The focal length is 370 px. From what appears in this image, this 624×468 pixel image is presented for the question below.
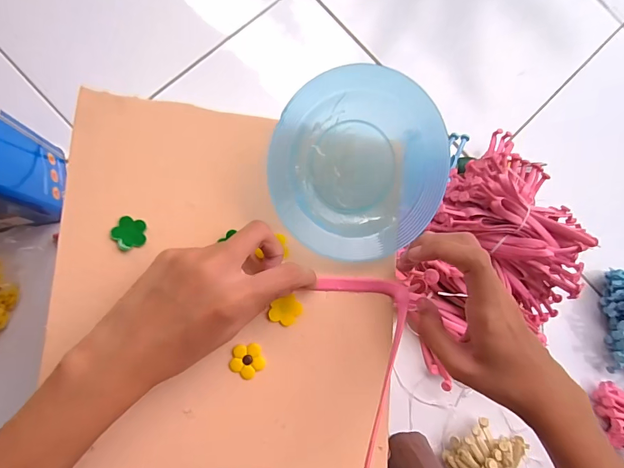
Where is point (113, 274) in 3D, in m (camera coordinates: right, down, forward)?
(-0.137, 0.028, 0.258)

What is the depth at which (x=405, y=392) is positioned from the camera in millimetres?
510

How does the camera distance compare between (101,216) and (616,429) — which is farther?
(616,429)

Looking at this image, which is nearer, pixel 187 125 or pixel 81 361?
pixel 81 361

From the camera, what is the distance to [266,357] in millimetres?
265

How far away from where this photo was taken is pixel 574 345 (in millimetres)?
596

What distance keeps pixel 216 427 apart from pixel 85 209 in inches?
6.90

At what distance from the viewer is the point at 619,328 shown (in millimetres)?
523

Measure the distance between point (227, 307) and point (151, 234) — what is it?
3.78 inches

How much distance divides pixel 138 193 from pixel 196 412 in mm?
158

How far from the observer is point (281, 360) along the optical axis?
26.5cm

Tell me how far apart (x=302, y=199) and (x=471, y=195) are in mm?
283

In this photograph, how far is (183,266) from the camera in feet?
0.73

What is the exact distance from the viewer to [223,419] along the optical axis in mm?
256

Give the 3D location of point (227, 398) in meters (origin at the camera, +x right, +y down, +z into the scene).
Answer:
(-0.059, 0.114, 0.259)

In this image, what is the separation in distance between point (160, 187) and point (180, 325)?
108 mm

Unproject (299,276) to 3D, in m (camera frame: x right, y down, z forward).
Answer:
(-0.008, 0.027, 0.236)

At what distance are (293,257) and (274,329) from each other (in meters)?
0.05

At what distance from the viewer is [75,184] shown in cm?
26.2

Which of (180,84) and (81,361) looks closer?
(81,361)

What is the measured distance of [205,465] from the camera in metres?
0.25

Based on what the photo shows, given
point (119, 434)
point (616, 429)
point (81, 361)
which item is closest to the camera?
point (81, 361)

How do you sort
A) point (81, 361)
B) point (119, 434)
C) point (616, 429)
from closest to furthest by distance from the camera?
1. point (81, 361)
2. point (119, 434)
3. point (616, 429)
